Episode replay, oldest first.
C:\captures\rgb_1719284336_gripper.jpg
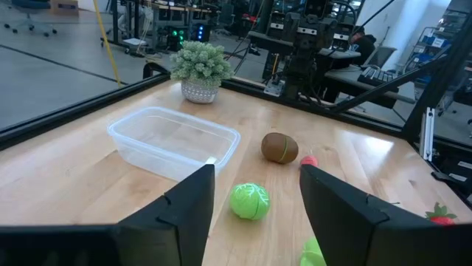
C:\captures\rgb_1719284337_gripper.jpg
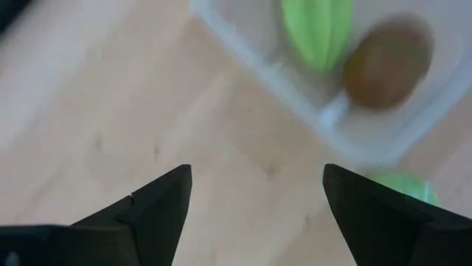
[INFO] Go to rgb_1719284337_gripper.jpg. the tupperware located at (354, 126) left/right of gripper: right
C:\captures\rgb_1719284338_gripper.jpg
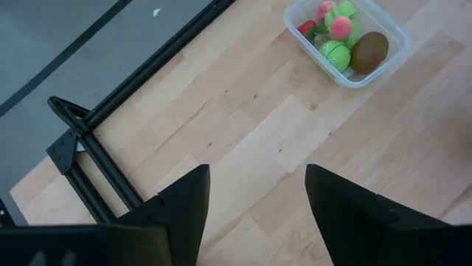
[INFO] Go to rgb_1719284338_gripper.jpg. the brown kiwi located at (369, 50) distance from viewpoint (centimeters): 35.2
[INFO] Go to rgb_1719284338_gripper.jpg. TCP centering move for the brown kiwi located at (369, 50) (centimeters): 18.5 right and 5.4 up
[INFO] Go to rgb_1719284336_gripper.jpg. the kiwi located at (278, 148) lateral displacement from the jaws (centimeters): 6.0 right
